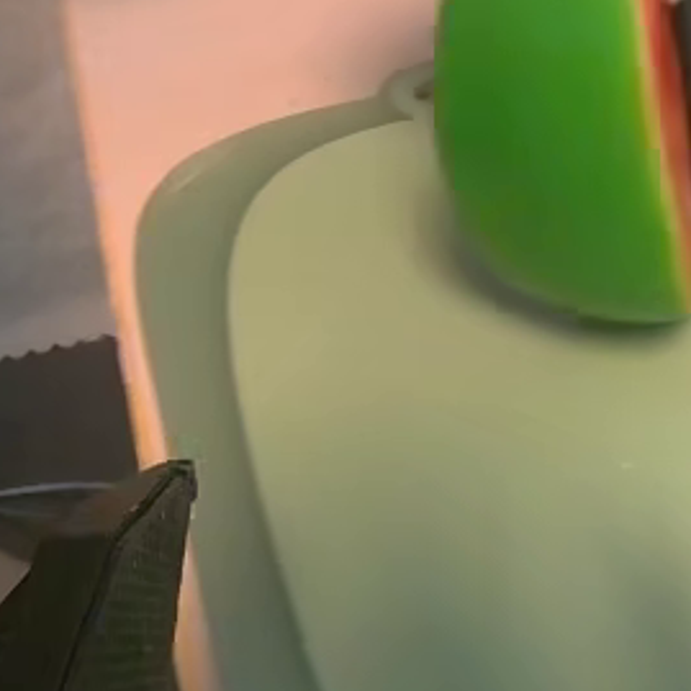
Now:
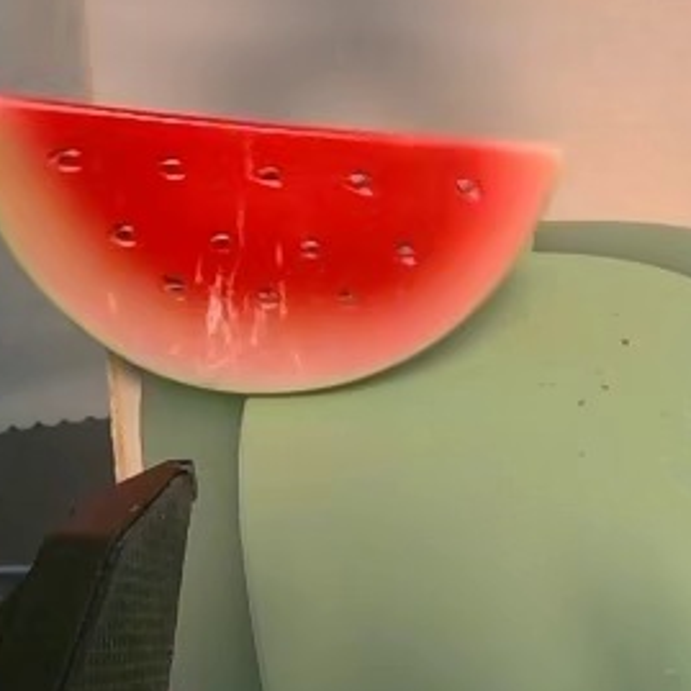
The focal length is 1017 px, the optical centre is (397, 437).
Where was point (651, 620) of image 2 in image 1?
[617, 434]
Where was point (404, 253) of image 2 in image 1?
moved
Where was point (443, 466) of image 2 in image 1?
[421, 315]
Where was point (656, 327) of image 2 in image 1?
hidden
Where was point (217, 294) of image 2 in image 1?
moved
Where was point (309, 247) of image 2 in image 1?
moved
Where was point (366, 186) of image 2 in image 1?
moved
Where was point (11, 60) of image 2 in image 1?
out of view
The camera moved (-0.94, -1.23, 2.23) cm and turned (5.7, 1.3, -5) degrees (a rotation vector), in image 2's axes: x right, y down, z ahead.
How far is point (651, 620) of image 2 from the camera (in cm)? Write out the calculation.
Same point in image 1: (617, 434)
Lens distortion: small
With the camera's turn undone = (617, 434) rotated by (-5.7, -1.3, 5) degrees = (589, 553)
Shift in y = 553 - 620 = -67 px
Pixels from centre = 553 - 437 = 116 px
Depth = (focal length * move down - pixels from centre * move ahead) / shift = (1017 * (-1.23) - 116 * 2.23) / (-67) = (-1250.91 - 258.68) / (-67) = -1509.59 / (-67) = 22.5 cm
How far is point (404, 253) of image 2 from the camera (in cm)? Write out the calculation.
Same point in image 1: it moved, so can't triangulate
Depth by eye ≈ 25.6 cm
